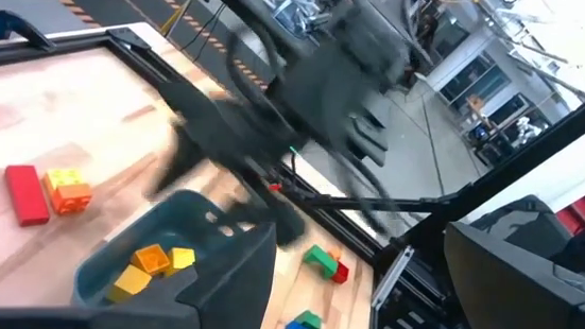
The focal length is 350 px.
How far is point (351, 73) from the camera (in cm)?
26.2
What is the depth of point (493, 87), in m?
4.836
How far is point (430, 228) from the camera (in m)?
0.728
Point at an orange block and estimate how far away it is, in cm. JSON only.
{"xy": [150, 257], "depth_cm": 42.5}
